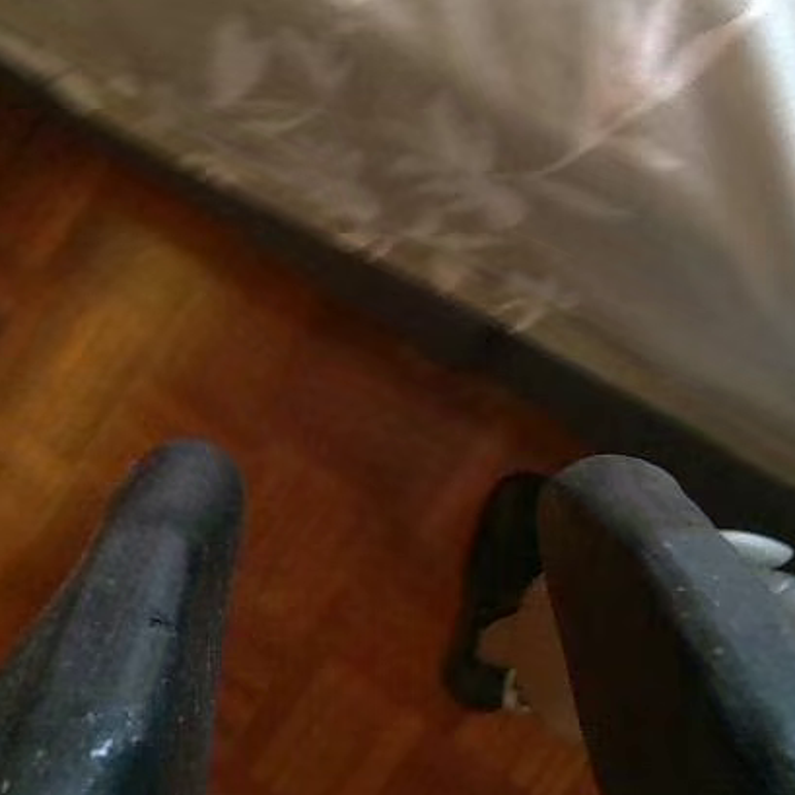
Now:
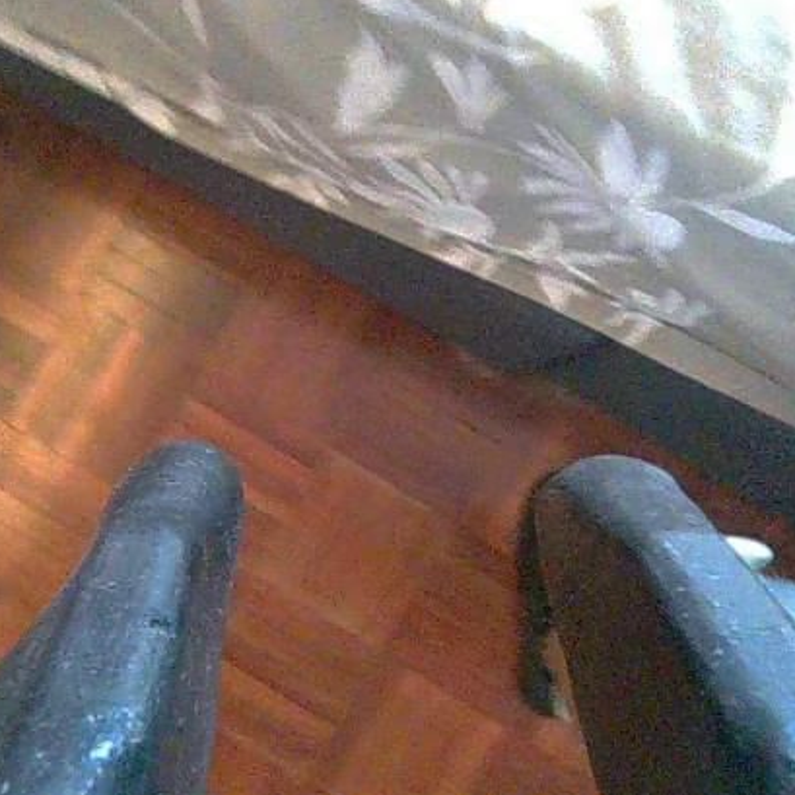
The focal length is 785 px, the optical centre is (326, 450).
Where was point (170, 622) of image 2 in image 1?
on the gripper
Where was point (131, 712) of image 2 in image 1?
on the gripper
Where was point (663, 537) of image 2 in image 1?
on the gripper
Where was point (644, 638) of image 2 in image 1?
on the gripper
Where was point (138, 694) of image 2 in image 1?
on the gripper
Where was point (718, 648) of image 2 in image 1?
on the gripper
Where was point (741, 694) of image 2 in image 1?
on the gripper
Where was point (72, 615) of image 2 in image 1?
on the gripper
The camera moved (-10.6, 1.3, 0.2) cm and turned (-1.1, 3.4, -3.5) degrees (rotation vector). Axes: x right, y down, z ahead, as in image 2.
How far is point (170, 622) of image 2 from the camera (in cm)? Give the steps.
Match in image 1: it moves with the camera, so can't triangulate
Estimated depth ≈ 6.4 cm
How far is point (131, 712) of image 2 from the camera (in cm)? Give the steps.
Match in image 1: it moves with the camera, so can't triangulate
Estimated depth ≈ 5.6 cm
